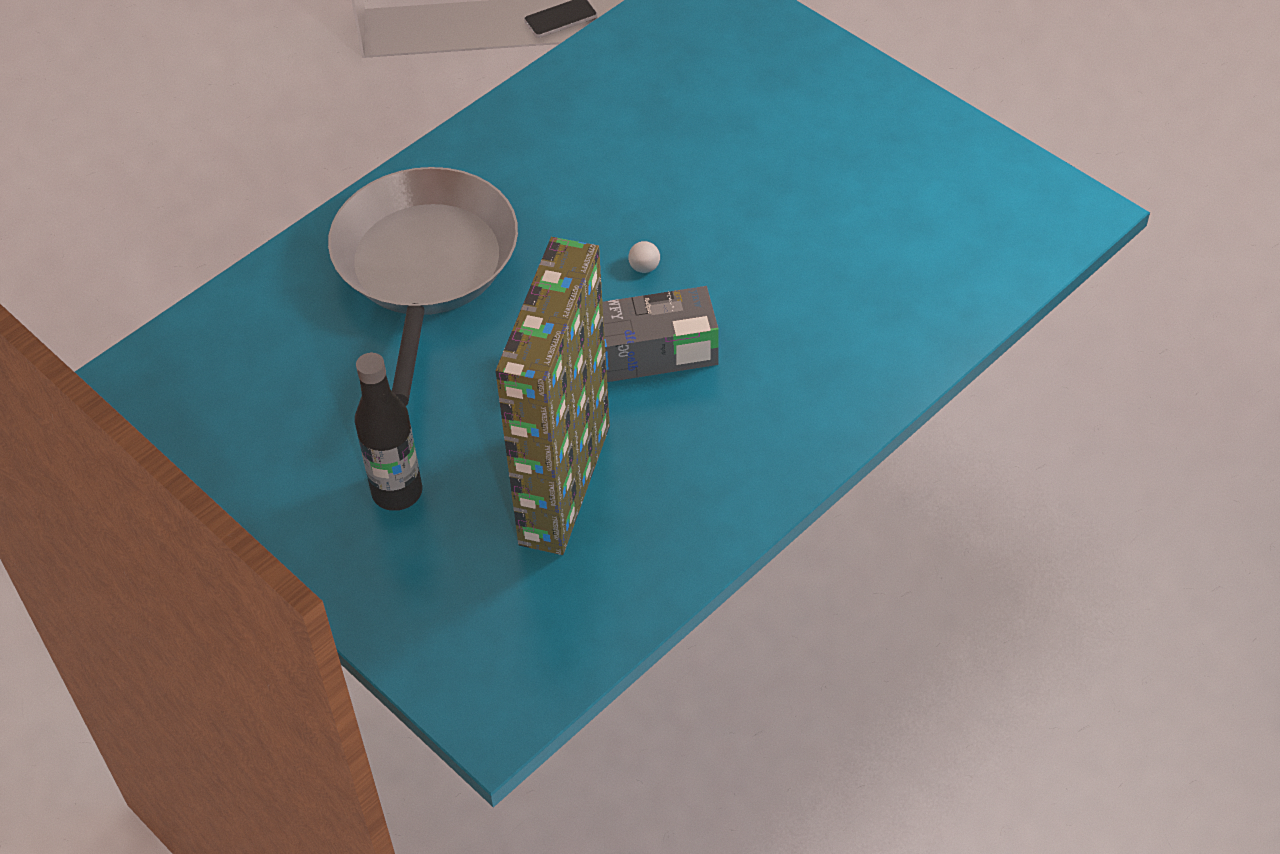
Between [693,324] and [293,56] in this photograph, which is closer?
[693,324]

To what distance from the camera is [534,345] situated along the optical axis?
1955 millimetres

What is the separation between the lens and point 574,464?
2.137 meters

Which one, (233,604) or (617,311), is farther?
(617,311)

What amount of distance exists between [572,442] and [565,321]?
181 mm

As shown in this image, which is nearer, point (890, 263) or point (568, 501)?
point (568, 501)

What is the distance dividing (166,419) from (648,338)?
1.932ft

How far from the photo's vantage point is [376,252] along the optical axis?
246.5 cm

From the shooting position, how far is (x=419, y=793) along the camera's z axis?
3.025 m

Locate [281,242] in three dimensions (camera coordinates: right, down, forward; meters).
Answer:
(-0.464, -0.239, 2.485)

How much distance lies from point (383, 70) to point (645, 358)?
6.429ft

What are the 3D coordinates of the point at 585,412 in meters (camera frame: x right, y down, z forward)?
(-0.061, -0.016, 2.139)

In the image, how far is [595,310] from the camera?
6.841 ft

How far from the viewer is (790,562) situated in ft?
10.745

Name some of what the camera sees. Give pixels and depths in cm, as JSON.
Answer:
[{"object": "pan", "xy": [422, 247], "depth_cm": 246.8}, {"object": "ball", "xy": [644, 257], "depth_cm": 240.7}]

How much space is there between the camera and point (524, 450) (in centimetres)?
203.3

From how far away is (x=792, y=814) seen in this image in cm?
298.8

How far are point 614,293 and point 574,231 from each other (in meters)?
0.121
